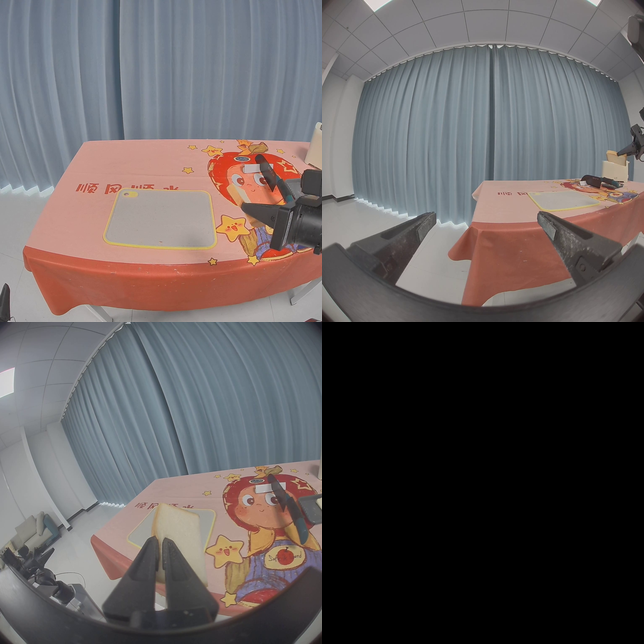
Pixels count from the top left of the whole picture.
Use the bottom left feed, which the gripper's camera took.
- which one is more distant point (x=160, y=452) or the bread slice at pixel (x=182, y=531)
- Point (x=160, y=452), it's more distant.
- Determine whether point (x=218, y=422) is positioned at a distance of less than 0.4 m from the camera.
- nope
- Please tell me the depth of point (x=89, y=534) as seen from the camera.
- 1.839 m, roughly.
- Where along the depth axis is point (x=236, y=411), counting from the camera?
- That's 0.701 m.
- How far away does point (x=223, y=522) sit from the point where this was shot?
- That's 0.268 m.
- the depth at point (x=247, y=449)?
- About 0.789 m from the camera.
